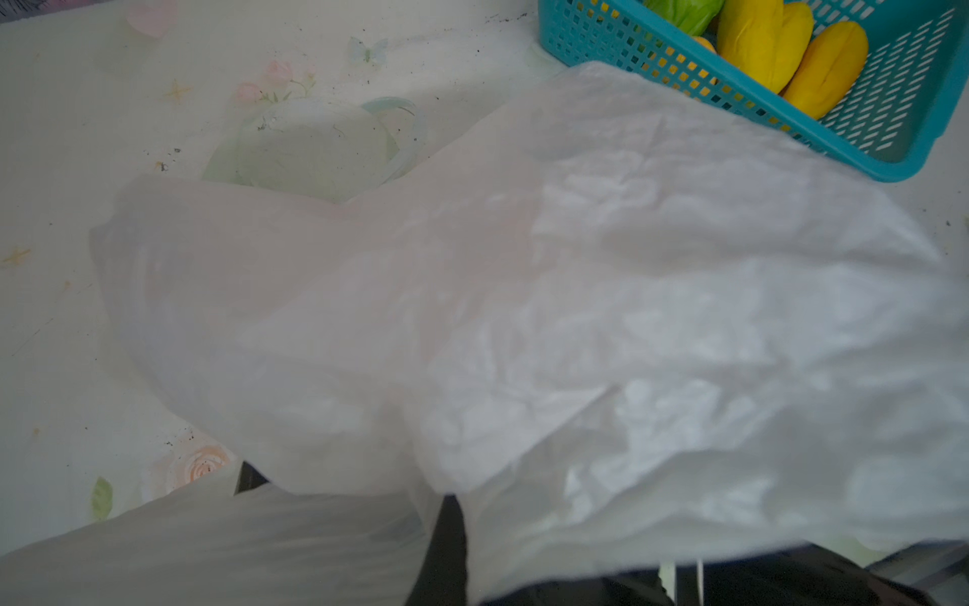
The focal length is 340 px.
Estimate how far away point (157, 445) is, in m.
0.284
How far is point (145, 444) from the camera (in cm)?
28.3
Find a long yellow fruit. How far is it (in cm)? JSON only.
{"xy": [745, 47], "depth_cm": 31.3}
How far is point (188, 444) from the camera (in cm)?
28.5
